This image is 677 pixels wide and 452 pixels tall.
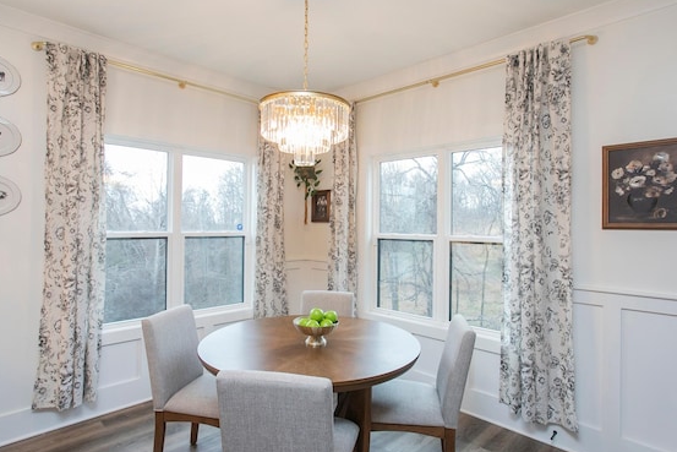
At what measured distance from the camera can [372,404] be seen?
207 cm

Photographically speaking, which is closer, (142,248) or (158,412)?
(158,412)

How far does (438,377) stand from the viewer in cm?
226

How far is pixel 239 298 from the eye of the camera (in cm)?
381

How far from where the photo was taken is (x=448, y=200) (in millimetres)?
3181

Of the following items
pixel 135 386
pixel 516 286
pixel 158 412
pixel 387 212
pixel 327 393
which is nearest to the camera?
pixel 327 393

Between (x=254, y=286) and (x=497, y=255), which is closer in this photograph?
(x=497, y=255)

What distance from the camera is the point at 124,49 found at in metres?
2.96

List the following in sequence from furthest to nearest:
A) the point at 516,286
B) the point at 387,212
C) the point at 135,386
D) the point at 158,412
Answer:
the point at 387,212, the point at 135,386, the point at 516,286, the point at 158,412

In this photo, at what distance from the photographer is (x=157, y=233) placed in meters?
3.26

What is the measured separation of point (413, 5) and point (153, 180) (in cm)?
241

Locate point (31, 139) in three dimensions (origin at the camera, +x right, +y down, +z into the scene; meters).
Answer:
(-2.05, -0.58, 2.61)

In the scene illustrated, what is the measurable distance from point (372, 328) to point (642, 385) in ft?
5.16

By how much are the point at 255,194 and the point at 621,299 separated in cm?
303

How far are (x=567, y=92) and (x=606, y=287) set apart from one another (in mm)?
1238

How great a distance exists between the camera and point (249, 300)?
151 inches

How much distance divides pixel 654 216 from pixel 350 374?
1.93 m

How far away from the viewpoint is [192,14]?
8.20 feet

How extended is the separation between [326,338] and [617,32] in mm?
2544

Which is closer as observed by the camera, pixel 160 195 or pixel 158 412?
pixel 158 412

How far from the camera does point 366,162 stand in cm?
371

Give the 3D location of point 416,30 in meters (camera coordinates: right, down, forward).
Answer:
(0.54, -1.36, 2.66)

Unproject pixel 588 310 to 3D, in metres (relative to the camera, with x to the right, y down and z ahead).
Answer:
(1.56, 0.53, 2.42)
